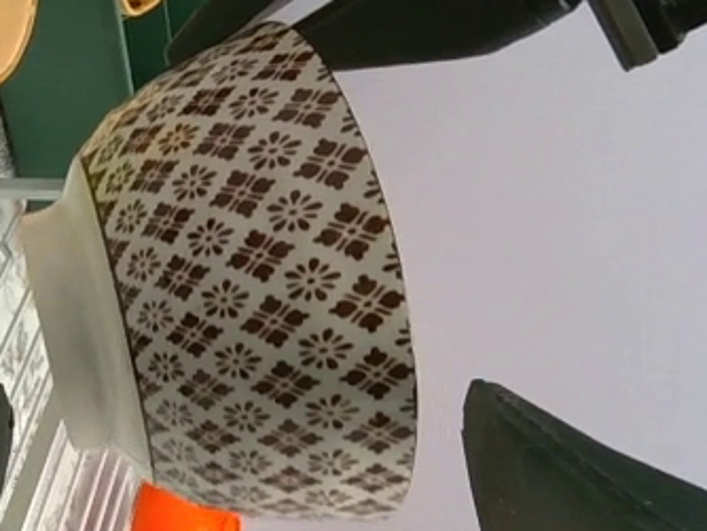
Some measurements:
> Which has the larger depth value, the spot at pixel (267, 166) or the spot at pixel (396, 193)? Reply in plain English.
The spot at pixel (396, 193) is farther.
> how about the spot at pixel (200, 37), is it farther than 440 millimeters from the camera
No
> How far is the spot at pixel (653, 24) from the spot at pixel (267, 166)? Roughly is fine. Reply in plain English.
It's about 70 millimeters.
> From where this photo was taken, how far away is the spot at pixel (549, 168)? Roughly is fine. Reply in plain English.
Estimated at 646 millimeters.
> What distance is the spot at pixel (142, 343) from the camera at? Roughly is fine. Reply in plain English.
Looks like 143 millimeters.
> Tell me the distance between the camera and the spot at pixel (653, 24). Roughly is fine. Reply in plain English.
About 149 millimeters.
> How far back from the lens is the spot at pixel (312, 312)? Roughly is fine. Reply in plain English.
About 138 millimeters from the camera.
